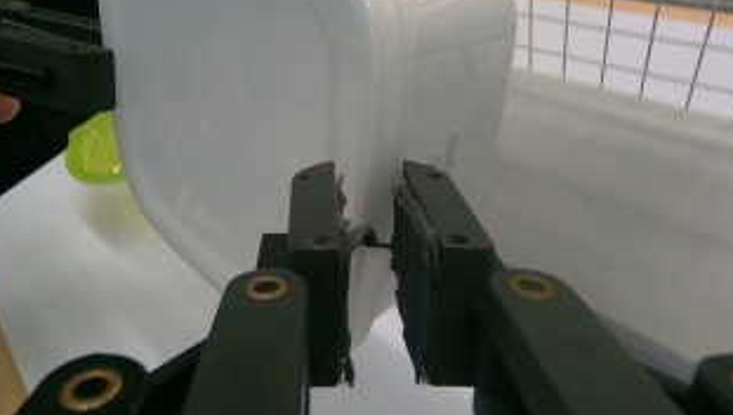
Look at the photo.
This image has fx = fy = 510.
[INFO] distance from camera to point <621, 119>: 0.332 m
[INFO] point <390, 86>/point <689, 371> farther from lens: point <689, 371>
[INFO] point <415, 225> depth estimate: 0.086 m
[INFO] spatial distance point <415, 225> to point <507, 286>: 0.020 m
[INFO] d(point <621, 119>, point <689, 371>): 0.159 m
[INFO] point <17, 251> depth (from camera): 0.403 m
